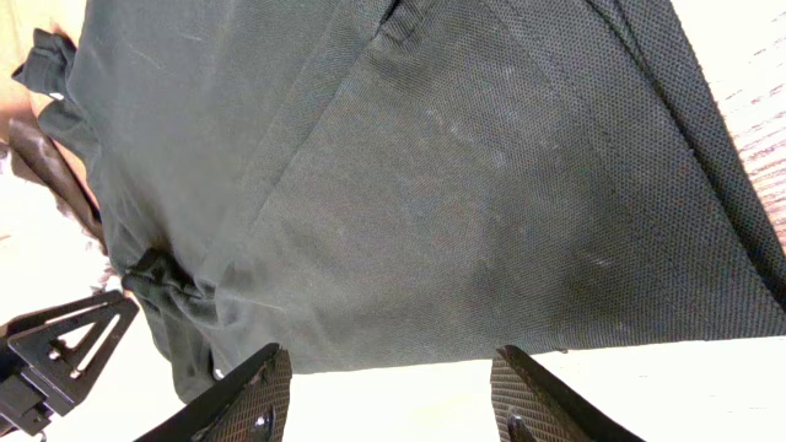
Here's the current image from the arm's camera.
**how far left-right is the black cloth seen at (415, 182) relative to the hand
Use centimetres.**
1.0 cm to the right

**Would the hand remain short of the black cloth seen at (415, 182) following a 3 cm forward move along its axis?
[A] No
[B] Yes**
B

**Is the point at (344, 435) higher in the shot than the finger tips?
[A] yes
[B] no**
B

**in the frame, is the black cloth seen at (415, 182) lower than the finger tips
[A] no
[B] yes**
A

